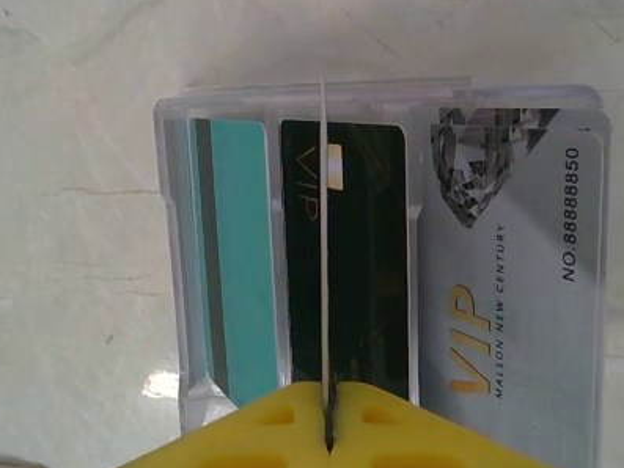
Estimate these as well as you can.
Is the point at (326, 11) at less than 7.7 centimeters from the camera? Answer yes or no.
No.
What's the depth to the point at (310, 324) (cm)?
Maybe 15.1 centimeters.
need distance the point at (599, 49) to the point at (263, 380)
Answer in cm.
12.5 centimeters or so.
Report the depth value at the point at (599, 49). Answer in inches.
Roughly 6.3 inches from the viewpoint.
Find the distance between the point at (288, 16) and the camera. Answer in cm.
Around 18.1 centimeters.
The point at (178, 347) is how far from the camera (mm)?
221 millimeters or so.
